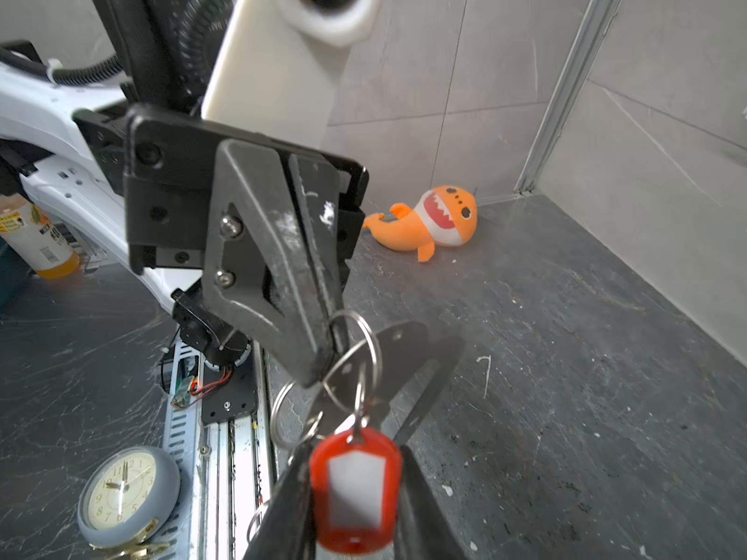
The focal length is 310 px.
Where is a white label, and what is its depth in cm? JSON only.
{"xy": [24, 226], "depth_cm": 50.7}
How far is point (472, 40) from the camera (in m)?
0.59
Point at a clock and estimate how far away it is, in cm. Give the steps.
Location: (130, 494)
Opposite edges: (98, 467), (158, 528)
Size in the image = sqrt((158 - 98)**2 + (528 - 467)**2) = 86 px
Physical size ~ 9.0 cm
Depth = focal length * physical size / size in the image = 310 * 9.0 / 86 = 32.4 cm
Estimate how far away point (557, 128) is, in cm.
74.5
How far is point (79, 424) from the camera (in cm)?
41.1
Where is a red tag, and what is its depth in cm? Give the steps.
Location: (356, 469)
Opposite edges: (313, 491), (398, 491)
Size in the image = 398 - 313 = 85 px
Physical size ~ 2.0 cm
Depth = focal length * physical size / size in the image = 310 * 2.0 / 85 = 7.3 cm
